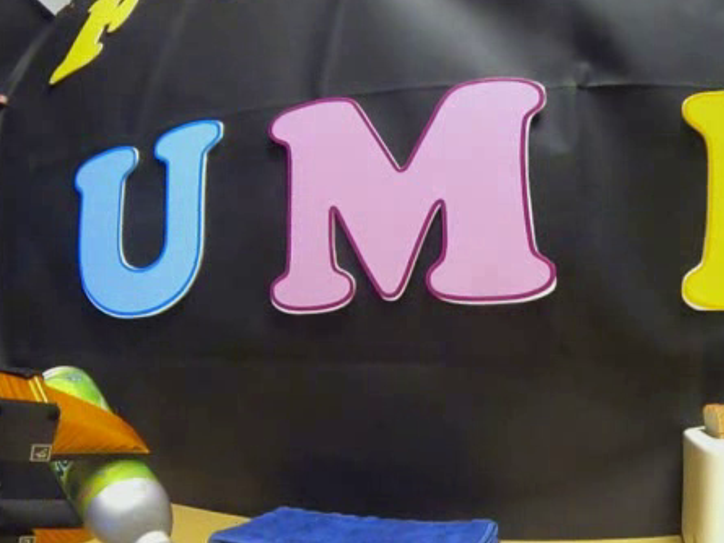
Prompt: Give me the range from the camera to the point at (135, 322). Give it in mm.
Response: 799 mm from the camera.

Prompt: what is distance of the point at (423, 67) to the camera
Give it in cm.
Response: 68.0 cm or so.

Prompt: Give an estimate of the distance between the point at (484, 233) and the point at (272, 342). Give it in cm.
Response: I'd say 32.8 cm.

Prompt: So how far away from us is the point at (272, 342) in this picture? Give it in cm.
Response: 70.8 cm, roughly.

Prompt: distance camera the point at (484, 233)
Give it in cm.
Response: That's 60.9 cm.

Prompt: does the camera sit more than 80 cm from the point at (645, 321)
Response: No

